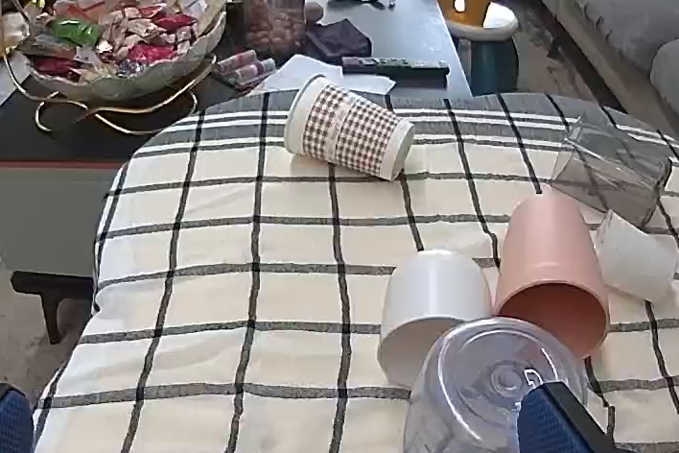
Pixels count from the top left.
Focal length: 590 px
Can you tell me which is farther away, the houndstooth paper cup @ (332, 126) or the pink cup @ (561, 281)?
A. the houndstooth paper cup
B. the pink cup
A
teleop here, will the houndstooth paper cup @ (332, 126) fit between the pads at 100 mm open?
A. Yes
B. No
A
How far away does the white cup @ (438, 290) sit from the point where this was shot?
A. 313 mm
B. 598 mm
A
